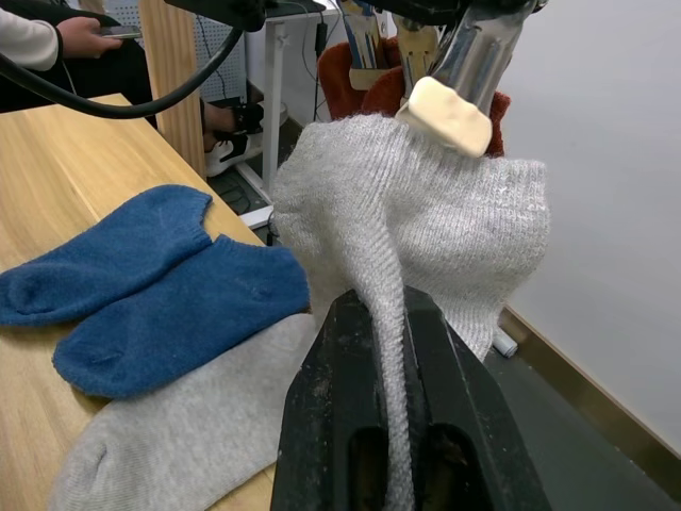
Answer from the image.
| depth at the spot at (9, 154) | 39.1 cm |
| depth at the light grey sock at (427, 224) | 9.4 cm |
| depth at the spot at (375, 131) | 9.1 cm |
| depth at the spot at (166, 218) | 34.2 cm |
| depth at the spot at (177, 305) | 27.7 cm |
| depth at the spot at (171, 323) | 26.4 cm |
